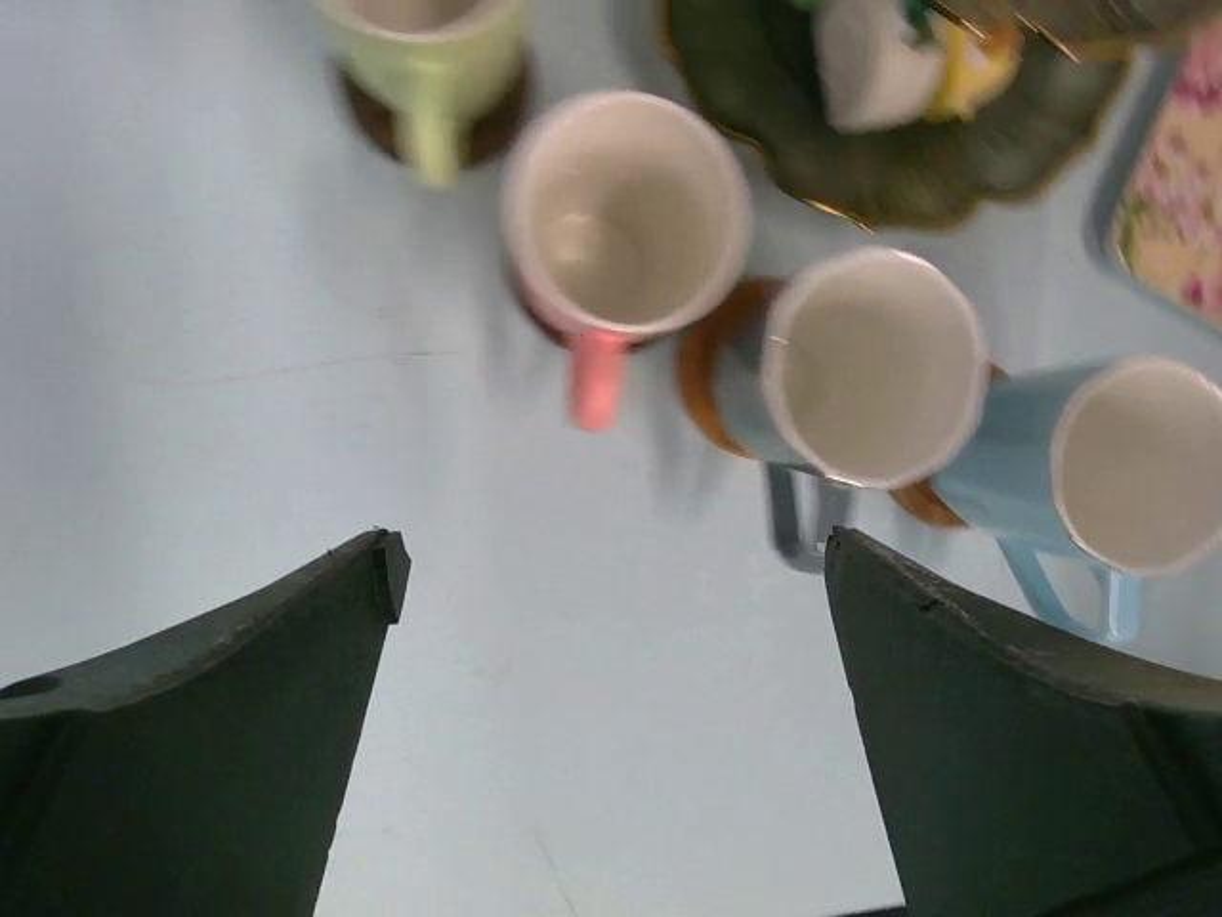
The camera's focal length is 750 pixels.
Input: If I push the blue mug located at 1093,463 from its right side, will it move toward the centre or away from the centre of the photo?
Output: toward the centre
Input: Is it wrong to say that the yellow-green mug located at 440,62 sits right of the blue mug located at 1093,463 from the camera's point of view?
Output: yes
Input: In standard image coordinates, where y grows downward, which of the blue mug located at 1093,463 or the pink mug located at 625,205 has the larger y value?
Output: the blue mug
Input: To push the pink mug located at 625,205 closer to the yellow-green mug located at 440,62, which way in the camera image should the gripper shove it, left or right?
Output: left
